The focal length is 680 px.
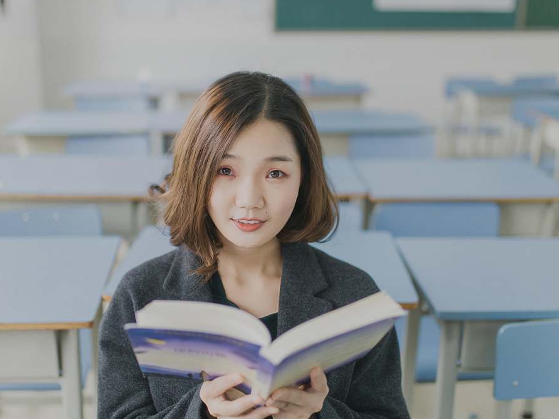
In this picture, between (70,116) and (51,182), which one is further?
(70,116)

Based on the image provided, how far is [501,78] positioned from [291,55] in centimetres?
203

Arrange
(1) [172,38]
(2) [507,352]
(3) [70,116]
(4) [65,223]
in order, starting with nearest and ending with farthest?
(2) [507,352] < (4) [65,223] < (3) [70,116] < (1) [172,38]

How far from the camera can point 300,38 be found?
249 inches

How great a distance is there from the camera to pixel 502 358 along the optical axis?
1357mm

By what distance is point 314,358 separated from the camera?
0.81 metres

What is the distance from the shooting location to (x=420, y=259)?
1788 millimetres

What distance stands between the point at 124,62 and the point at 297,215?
5.42m

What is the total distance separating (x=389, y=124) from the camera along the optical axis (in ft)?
11.8

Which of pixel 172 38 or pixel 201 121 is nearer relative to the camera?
pixel 201 121

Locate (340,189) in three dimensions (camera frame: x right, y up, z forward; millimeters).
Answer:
(216, 72, 2414)

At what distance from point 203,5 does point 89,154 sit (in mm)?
3387

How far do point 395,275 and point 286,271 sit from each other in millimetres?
577

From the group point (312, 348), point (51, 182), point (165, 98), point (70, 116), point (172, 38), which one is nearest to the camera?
point (312, 348)

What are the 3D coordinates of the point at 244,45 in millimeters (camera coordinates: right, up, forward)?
(-324, 1514, 6291)

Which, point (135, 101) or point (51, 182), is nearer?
point (51, 182)

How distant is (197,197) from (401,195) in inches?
57.4

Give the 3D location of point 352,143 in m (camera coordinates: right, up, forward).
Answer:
(0.35, 0.31, 3.25)

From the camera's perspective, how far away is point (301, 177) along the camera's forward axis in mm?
1116

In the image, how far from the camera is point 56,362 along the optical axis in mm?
1429

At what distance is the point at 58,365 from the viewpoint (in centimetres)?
144

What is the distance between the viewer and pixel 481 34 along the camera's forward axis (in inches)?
257

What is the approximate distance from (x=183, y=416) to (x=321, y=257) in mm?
366
